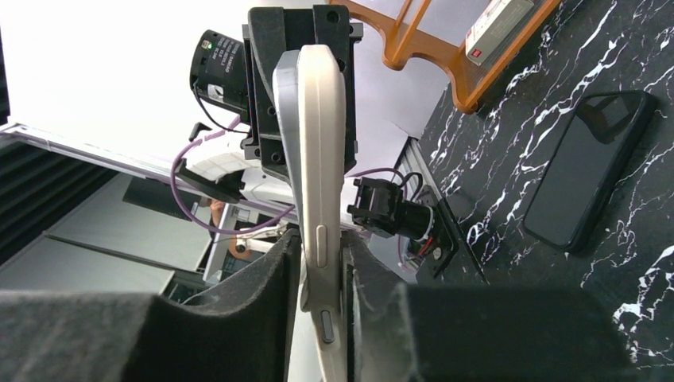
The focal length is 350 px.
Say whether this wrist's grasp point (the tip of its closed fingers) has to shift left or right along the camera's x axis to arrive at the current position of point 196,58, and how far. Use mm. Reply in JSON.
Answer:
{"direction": "left", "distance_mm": 107}

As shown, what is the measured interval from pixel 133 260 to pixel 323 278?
11.211ft

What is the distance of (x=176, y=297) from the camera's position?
114.61 inches

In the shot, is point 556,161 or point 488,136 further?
point 488,136

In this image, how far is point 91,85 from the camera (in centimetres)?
77.8

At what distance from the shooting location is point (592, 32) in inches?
14.77

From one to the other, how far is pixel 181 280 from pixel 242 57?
3.134 m

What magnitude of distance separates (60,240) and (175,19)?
310.2 cm

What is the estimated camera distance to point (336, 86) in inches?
3.85

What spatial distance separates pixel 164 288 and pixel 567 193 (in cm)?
319.7

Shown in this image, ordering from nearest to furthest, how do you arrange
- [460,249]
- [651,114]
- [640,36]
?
1. [651,114]
2. [640,36]
3. [460,249]

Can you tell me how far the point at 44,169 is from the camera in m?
2.749

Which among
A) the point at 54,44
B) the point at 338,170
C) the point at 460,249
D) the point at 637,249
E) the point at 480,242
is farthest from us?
the point at 54,44

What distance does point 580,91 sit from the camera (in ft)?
1.199

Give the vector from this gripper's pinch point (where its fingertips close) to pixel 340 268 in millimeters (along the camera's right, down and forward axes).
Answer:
(9, 9, -27)

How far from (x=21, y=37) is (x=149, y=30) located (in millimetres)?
280

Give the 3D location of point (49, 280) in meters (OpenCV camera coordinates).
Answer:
(-2.288, 0.682, 2.707)

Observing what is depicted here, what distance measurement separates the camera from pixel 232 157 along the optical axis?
17.85 inches

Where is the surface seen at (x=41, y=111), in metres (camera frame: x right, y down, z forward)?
(-0.705, -0.197, 0.812)

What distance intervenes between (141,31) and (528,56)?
737 millimetres

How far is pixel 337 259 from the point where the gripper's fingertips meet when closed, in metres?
0.031

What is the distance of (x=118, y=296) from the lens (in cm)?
3.3

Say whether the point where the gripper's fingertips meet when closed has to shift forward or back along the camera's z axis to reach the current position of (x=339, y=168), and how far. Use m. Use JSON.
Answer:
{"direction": "back", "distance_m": 0.042}

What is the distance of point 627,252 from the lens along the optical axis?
267 mm

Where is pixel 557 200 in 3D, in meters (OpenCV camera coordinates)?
(0.214, 0.006, 0.333)

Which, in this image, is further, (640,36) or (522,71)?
(522,71)

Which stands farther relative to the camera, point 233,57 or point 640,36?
point 640,36
